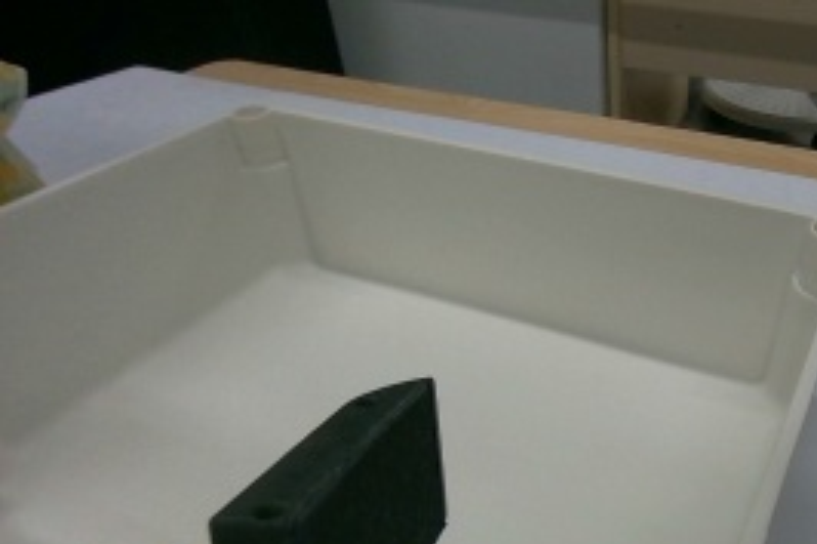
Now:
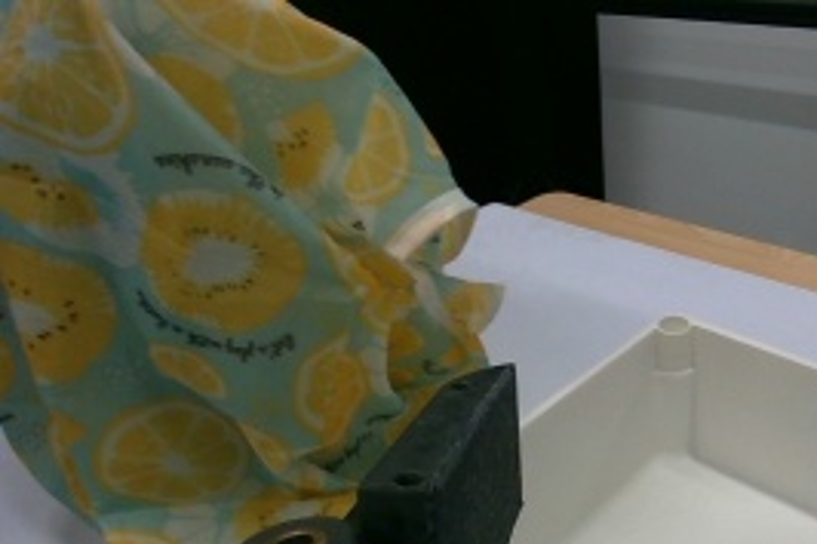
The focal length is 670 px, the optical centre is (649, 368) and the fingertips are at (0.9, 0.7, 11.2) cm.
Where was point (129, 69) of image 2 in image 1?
out of view
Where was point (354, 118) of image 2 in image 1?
out of view
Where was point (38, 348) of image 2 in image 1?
out of view
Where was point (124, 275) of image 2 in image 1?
out of view
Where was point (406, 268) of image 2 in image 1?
out of view
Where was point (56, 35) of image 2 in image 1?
out of view
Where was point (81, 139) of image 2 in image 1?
out of view
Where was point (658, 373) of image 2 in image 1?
[247, 170]
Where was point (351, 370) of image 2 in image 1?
out of view
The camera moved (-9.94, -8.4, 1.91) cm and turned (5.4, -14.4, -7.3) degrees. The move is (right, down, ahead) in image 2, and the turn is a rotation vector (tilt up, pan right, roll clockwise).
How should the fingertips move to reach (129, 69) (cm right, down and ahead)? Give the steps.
Same point in image 1: out of view, so can't triangulate
Estimated depth ≈ 17.1 cm
Right of the camera = (x - centre x) * depth / focal length = (129 - 649) * 17.1 / 670 = -13.3 cm
Down from the camera = (y - centre y) * depth / focal length = (69 - 368) * 17.1 / 670 = -7.6 cm
From the fingertips = (right, down, depth) - fingertips = (-13.3, -7.6, 17.1) - (0.9, 0.7, 11.2) = (-14.2, -8.3, 5.9) cm
Is that point where the fingertips would close? no
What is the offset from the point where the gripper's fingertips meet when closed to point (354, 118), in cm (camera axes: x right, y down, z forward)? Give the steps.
Same point in image 1: out of view, so can't triangulate
Estimated depth ≈ 20.7 cm
Right of the camera = (x - centre x) * depth / focal length = (354 - 649) * 20.7 / 670 = -9.1 cm
Down from the camera = (y - centre y) * depth / focal length = (118 - 368) * 20.7 / 670 = -7.7 cm
From the fingertips = (right, down, depth) - fingertips = (-9.1, -7.7, 20.7) - (0.9, 0.7, 11.2) = (-10.0, -8.4, 9.5) cm
Is that point where the fingertips would close? no
